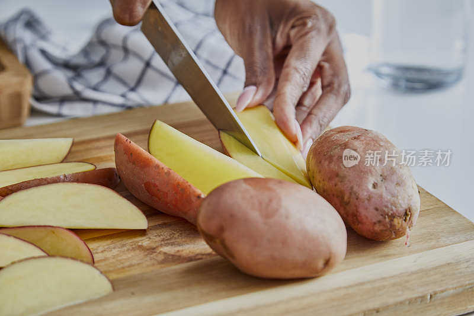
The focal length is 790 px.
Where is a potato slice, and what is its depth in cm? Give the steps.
Position in the image: (194, 159)
Edge pixels: (149, 136), (262, 176)
Apparent size = sqrt((262 - 149)^2 + (176 - 136)^2) = 120 px
Physical size ≈ 8.4 cm
Distance from the camera = focal length * physical size / apparent size = 790 * 8.4 / 120 = 55.3 cm
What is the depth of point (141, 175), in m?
0.534
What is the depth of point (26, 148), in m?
0.605
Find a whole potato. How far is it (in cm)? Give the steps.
Position in the image: (273, 229)
Edge pixels: (198, 211), (346, 245)
Apparent size = sqrt((346 - 198)^2 + (245 - 211)^2) = 152 px
Physical size ≈ 8.6 cm
Distance from the camera = focal length * physical size / apparent size = 790 * 8.6 / 152 = 44.7 cm
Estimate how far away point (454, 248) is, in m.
0.492
